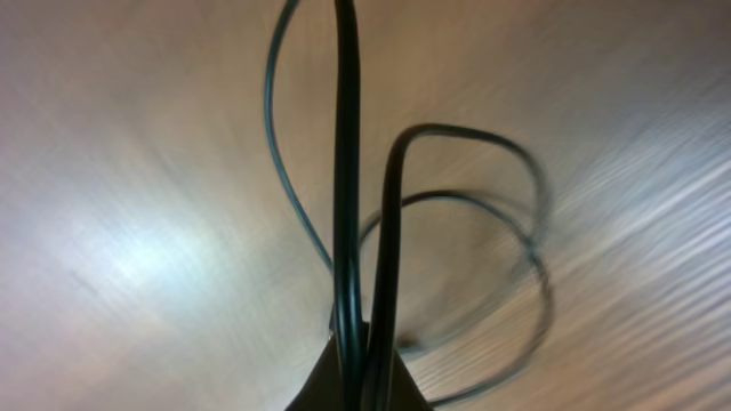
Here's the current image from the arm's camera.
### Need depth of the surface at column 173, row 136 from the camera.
19.0 cm

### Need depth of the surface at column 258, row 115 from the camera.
18.5 cm

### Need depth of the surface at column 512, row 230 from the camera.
19.5 cm

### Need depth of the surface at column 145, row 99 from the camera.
18.6 cm

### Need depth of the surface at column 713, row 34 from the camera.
16.5 cm

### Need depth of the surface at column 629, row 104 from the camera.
17.4 cm

